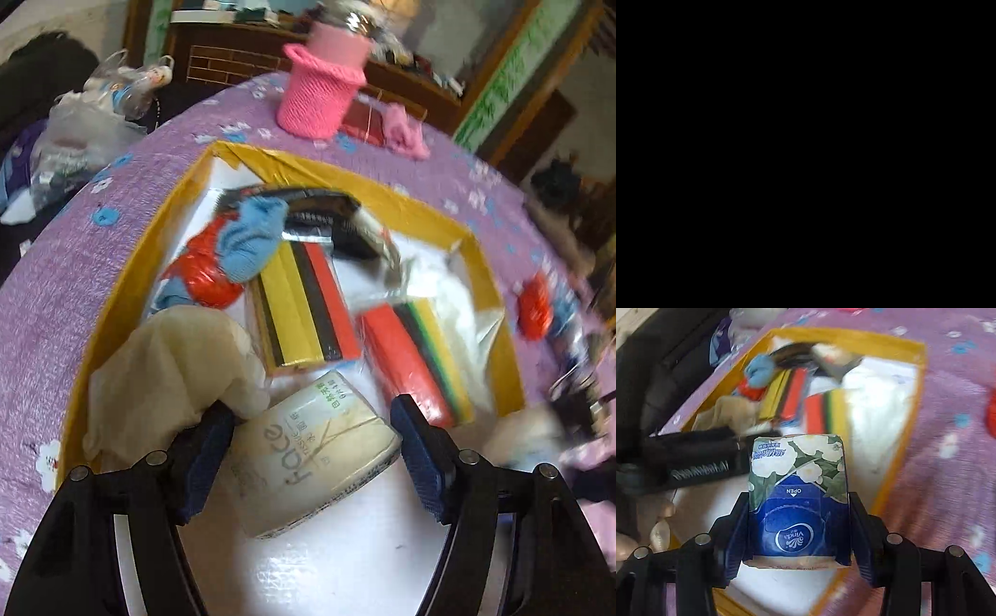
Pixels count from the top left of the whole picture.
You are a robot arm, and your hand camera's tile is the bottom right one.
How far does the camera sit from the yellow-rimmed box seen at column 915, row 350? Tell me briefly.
It's 20.5 centimeters away.
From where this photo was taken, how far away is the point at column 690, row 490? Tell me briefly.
Somewhere near 23.8 centimeters.
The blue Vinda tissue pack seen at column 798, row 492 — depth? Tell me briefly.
That's 10.9 centimeters.
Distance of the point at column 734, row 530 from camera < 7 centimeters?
no
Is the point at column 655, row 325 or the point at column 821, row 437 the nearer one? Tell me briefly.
the point at column 821, row 437
